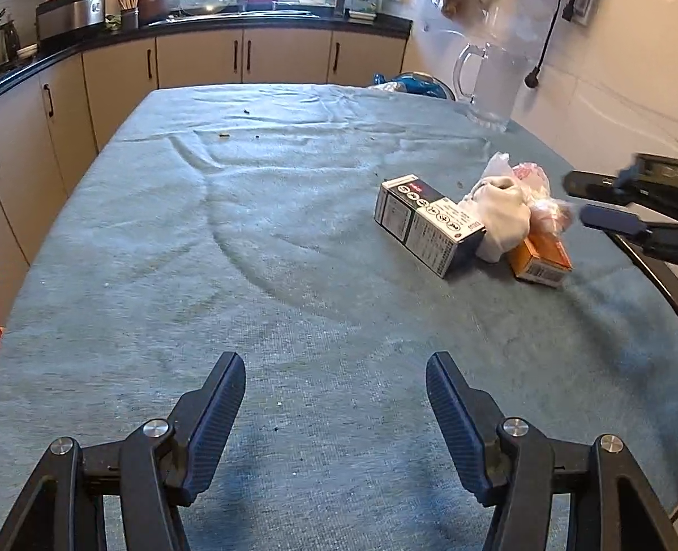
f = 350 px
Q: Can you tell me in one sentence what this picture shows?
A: A robot gripper's dark fingers reach over a blue cloth-covered table holding two boxes, a crumpled whitish bundle and a clear mug, with another gripper at the right and cabinets behind.
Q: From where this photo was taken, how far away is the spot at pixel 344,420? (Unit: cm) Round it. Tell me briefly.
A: Estimated at 15 cm.
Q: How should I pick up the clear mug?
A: Hold it firmly by its handle and lift it gently, in case it is breakable.
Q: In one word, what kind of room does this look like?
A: Kitchen
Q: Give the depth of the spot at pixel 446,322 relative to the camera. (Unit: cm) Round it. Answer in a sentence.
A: The camera is 21 cm from the spot at pixel 446,322.
